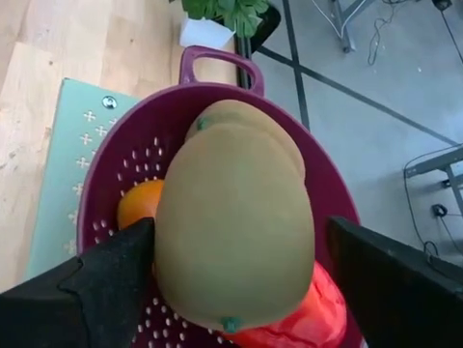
Prompt: Sorting the longish orange-red fruit @ <315, 311> and the ovals @ <236, 228> by pixel x in ascending order, which comes first, the longish orange-red fruit @ <315, 311> or the ovals @ <236, 228>?
Response: The ovals

Prompt: A crop window is centered on the longish orange-red fruit @ <315, 311>. To re-center it on the ovals @ <236, 228>, which way should it slide, right or left?
Response: Left

Prompt: Should a rope on the bowl @ <113, 189> be pulled rightwards to centre it in the frame?
Response: Yes

Prompt: If the items were numbered upward starting from the bottom of the picture, which of the longish orange-red fruit @ <315, 311> or the ovals @ <236, 228> gets the smaller number?
Response: The longish orange-red fruit

